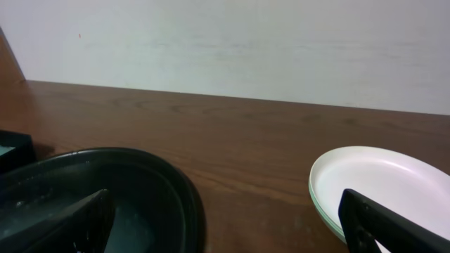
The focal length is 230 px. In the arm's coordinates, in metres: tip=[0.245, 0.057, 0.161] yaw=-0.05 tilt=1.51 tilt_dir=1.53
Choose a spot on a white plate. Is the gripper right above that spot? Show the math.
White plate: at (399, 181)
Where the gripper would land: below the picture
Gap right in the picture ~ 0.233 m
Gap up in the picture ~ 0.176 m
Picture right, in the arm's axes = (cos(yaw), sin(yaw)) = (cos(-0.05), sin(-0.05)) = (0.999, -0.050)
Picture up, in the arm's axes = (-sin(yaw), cos(yaw)) = (0.050, 0.999)
Move = gap right * picture right + gap up * picture up = 0.233 * (0.999, -0.050) + 0.176 * (0.050, 0.999) = (0.242, 0.164) m
Target = tip + move = (0.245, 0.057) + (0.242, 0.164) = (0.487, 0.221) m
Distance to move = sqrt(0.242**2 + 0.164**2) = 0.292 m
Lined up (within 0.02 m)? 0.292 >= 0.02, so no
